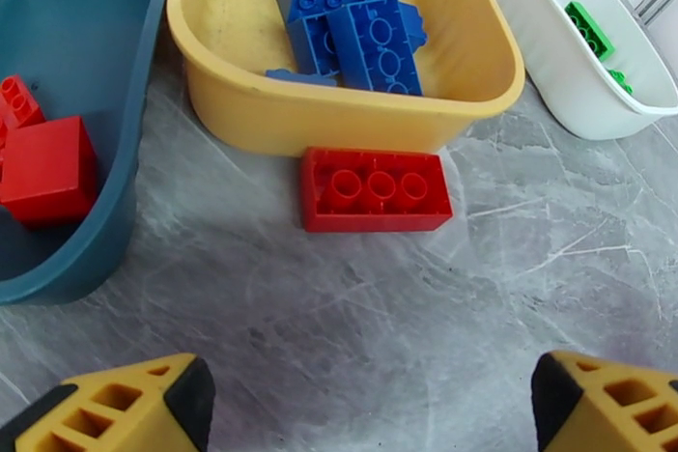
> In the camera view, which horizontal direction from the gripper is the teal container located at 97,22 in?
left
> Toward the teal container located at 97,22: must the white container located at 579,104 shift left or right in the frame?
left
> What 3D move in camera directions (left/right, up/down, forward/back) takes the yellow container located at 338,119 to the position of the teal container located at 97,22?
left: 5.8 in / up: 2.7 in / forward: 1.0 in
